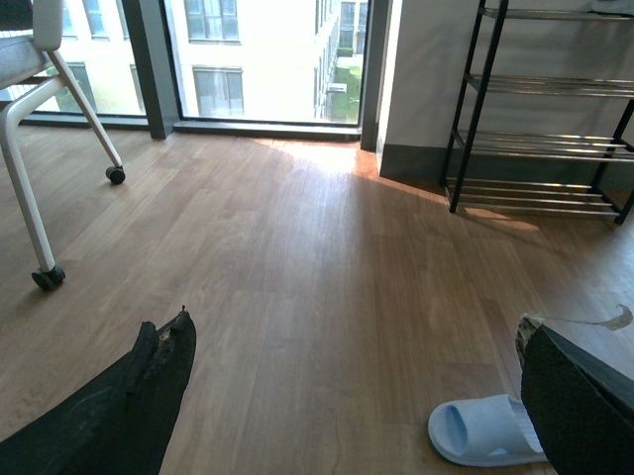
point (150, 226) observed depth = 107.1 cm
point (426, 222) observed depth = 112.3 cm
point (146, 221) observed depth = 109.8 cm
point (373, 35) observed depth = 136.5 cm
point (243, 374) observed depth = 67.9 cm
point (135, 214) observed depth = 113.0 cm
